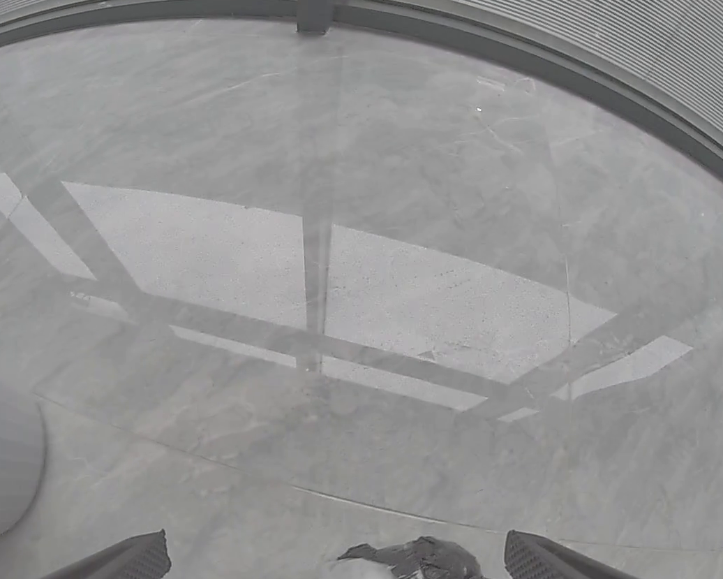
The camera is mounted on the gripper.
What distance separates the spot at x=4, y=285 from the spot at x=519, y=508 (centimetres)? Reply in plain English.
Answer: About 67.3 cm, straight-line.
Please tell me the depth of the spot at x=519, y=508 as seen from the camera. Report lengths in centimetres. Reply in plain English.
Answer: 30.2 cm or so.
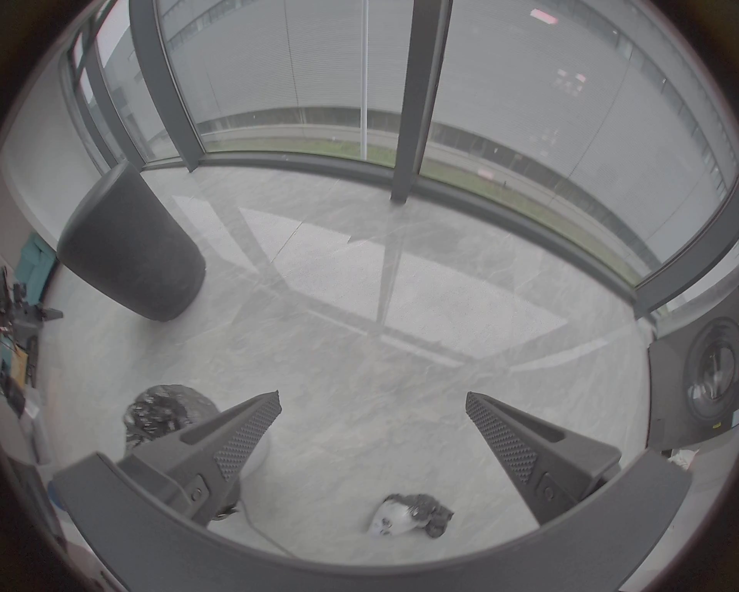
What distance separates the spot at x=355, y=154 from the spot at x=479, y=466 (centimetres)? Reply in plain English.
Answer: About 120.3 cm, straight-line.
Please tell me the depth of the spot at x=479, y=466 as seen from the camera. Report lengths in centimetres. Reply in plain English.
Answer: 36.8 cm or so.
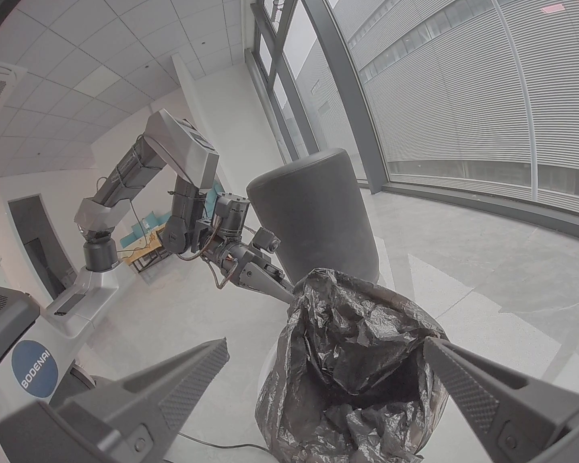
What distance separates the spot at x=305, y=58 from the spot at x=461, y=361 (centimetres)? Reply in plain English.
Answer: About 260.7 cm, straight-line.
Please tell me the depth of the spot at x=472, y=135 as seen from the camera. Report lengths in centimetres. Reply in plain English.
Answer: 67.3 cm or so.
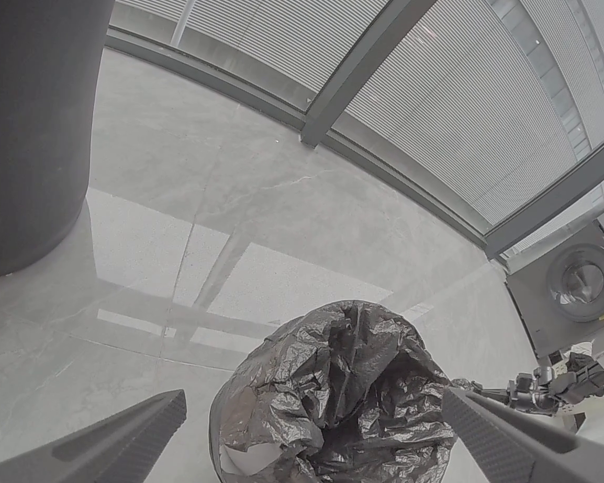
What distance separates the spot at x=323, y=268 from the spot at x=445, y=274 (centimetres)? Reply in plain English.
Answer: About 68.9 cm, straight-line.
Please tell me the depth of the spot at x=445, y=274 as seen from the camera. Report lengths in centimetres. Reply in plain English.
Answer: 106.4 cm or so.
